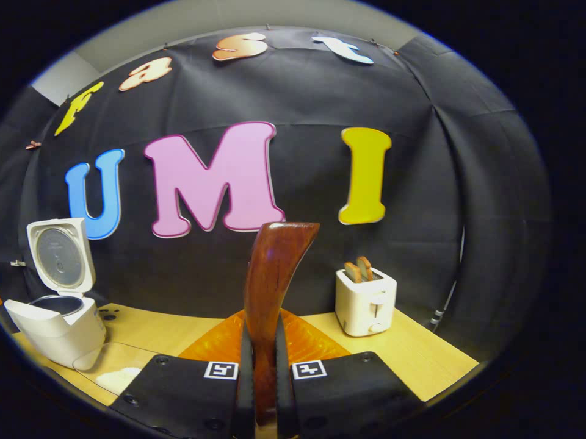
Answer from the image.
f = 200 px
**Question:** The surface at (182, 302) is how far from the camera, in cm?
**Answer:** 51.8 cm or so.

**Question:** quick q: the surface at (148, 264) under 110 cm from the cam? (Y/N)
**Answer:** Y

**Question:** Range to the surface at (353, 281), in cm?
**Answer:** Looks like 48.1 cm.

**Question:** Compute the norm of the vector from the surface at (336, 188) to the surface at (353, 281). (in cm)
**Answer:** Best guess: 28.2 cm.

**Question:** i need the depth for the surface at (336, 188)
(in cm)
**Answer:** Close to 50.6 cm.

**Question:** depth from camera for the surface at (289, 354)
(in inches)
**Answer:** About 3.0 in from the camera.

